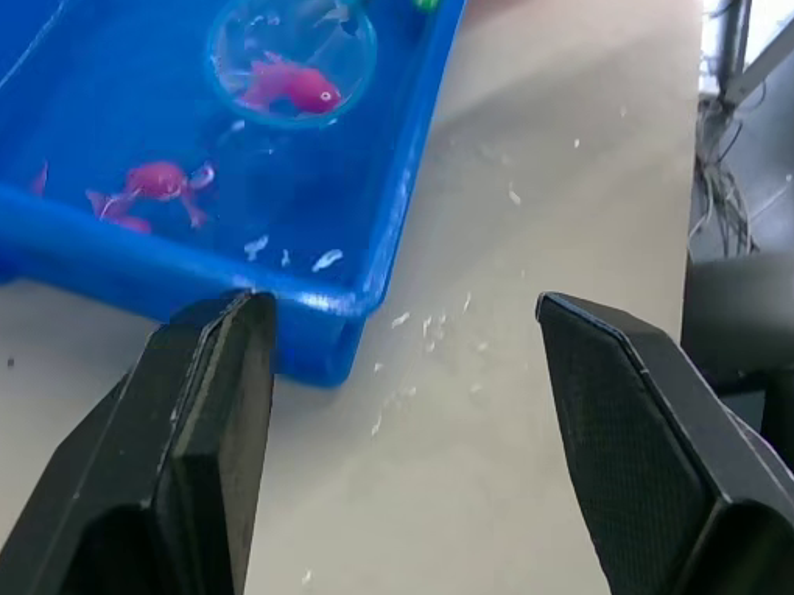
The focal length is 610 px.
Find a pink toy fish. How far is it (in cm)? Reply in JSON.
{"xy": [161, 181], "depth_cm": 25.9}
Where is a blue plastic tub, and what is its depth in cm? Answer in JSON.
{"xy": [49, 49], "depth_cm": 26.8}
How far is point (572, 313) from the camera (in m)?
0.086
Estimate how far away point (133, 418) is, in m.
0.060
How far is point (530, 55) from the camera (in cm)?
39.1
